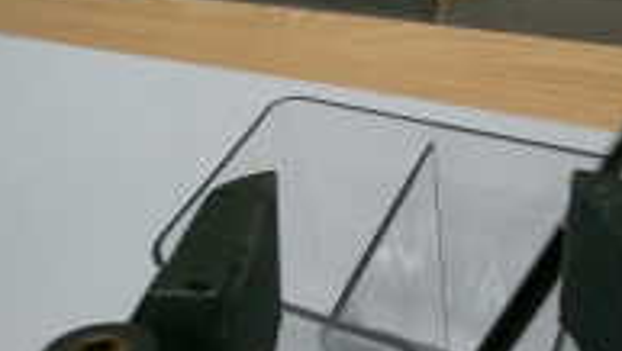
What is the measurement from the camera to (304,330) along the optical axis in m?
0.141

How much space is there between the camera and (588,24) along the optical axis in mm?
1415

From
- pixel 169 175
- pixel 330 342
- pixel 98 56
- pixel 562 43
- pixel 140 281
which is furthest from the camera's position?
pixel 98 56

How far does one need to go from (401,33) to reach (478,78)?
66 mm

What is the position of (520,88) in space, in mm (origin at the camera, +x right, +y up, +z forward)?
(110, 46, 361)

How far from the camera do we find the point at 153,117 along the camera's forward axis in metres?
0.367

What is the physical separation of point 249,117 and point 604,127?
0.174 metres

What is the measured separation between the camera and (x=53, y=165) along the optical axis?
35.2cm

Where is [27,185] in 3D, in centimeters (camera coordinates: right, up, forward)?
(-13.4, -0.5, 34.5)

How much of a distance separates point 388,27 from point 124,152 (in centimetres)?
17.6

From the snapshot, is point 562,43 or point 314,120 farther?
point 562,43

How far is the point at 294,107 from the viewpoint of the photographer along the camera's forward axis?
0.600 feet

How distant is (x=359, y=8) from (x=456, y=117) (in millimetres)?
1244

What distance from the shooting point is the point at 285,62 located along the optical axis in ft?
1.362

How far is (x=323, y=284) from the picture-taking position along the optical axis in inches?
8.47

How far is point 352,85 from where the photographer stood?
1.269 feet

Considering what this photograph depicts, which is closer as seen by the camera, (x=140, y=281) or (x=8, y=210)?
(x=140, y=281)

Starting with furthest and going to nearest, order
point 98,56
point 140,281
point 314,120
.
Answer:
point 98,56 → point 140,281 → point 314,120

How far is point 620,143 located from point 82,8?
45.0cm

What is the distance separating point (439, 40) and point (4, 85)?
0.828 feet

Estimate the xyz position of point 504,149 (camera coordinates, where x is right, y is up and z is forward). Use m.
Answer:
(0.046, 0.006, 0.162)

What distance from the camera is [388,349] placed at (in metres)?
0.129

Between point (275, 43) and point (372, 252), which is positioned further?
point (275, 43)
